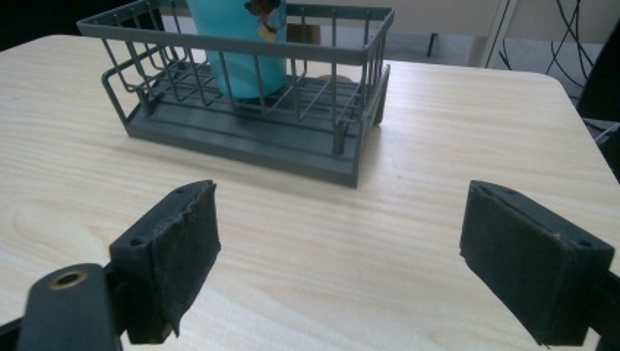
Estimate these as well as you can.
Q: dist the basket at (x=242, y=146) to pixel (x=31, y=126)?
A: 250 mm.
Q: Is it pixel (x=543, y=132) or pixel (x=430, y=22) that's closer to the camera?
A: Pixel (x=543, y=132).
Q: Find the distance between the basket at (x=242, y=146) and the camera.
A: 267 mm.
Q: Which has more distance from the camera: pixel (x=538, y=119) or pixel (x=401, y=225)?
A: Pixel (x=538, y=119).
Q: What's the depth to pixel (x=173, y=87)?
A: 297 mm.
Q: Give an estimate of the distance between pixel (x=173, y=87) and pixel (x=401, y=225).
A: 238 mm.
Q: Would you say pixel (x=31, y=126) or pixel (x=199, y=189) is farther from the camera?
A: Pixel (x=31, y=126).
